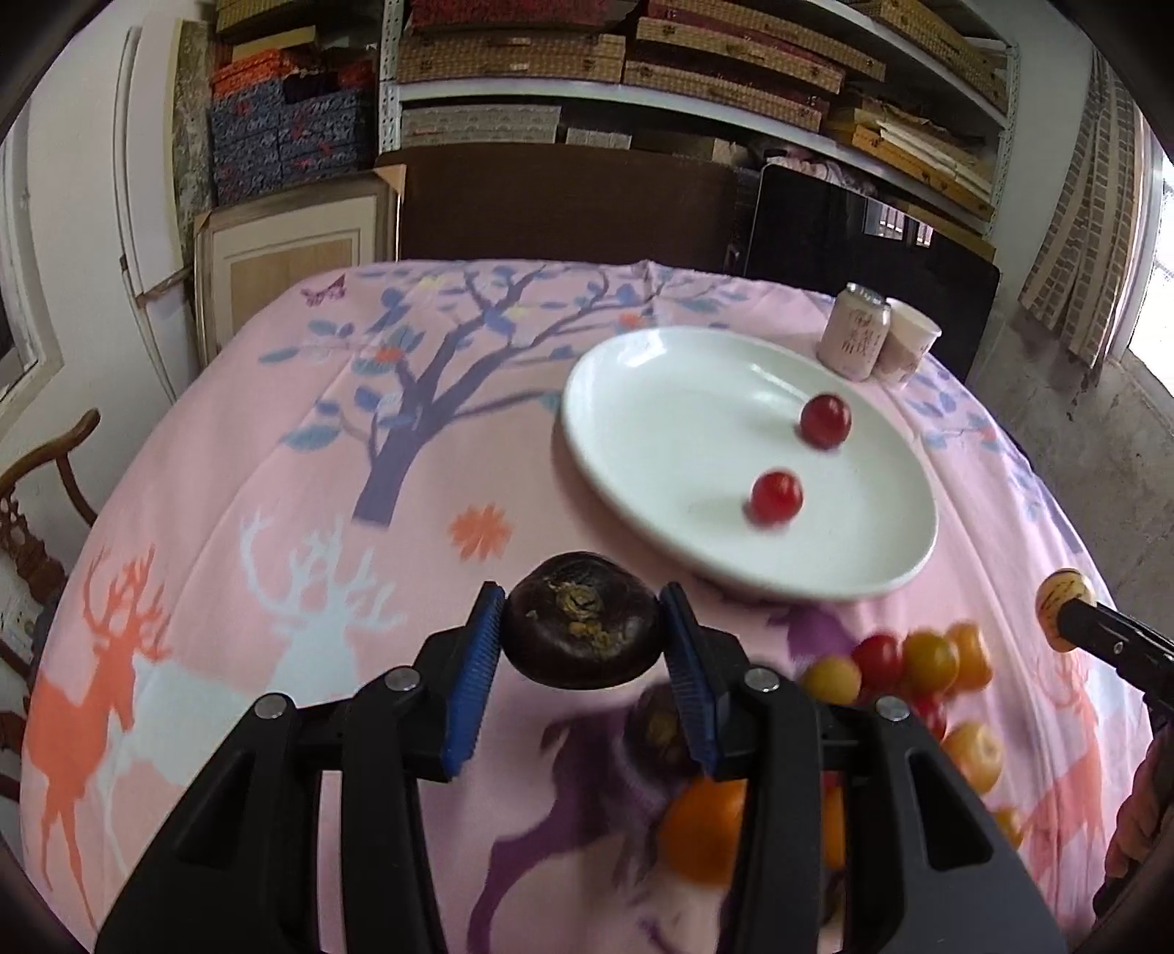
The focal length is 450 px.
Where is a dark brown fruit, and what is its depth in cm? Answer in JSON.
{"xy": [580, 624], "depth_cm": 10.2}
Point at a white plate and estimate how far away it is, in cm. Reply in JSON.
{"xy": [674, 419], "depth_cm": 30.0}
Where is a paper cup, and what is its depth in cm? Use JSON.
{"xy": [910, 332], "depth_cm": 35.8}
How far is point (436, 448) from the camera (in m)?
0.27
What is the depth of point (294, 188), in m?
0.80
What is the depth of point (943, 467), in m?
0.31
